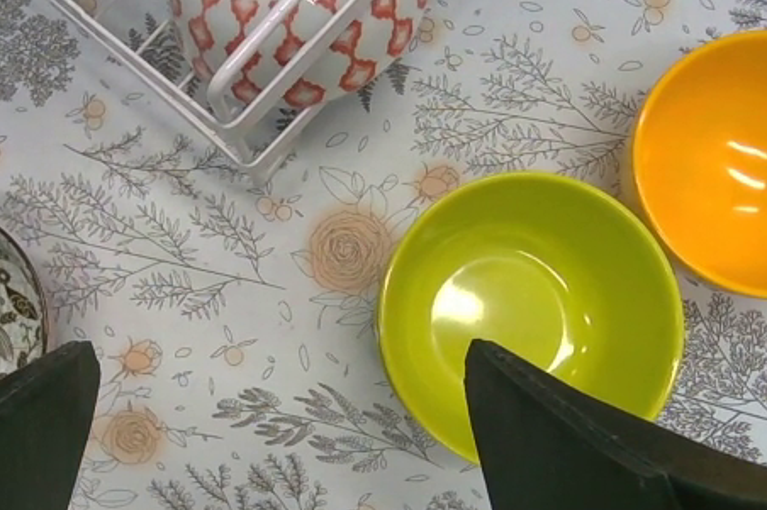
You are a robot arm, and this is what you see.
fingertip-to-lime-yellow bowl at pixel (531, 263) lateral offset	Right 108 mm.
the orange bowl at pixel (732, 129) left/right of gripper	Right.
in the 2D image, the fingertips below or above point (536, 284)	Below.
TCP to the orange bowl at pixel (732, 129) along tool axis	161 mm.
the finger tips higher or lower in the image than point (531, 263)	Lower.
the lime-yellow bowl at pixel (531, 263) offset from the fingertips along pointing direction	109 mm.
